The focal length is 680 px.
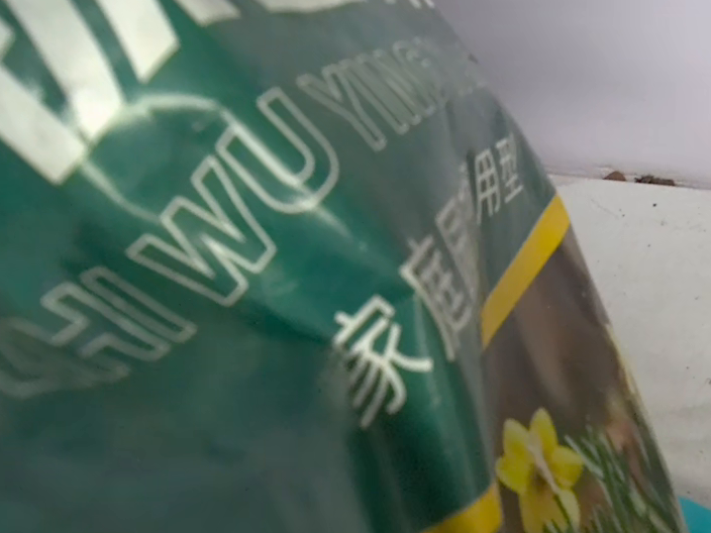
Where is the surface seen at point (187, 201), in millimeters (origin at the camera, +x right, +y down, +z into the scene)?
(-16, -6, 73)

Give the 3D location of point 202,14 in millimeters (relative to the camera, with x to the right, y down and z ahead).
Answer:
(-16, -25, 80)

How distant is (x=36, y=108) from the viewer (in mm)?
71

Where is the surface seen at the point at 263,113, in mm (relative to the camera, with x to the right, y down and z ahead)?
(-9, -15, 77)

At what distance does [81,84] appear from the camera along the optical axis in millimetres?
73

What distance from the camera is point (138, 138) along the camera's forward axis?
2.88 inches

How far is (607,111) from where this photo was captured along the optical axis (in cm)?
49.0

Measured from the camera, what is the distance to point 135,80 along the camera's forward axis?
7.4 cm

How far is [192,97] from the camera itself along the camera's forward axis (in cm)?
7.5

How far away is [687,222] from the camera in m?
0.447

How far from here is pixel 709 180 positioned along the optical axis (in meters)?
0.471

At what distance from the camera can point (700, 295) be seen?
394mm
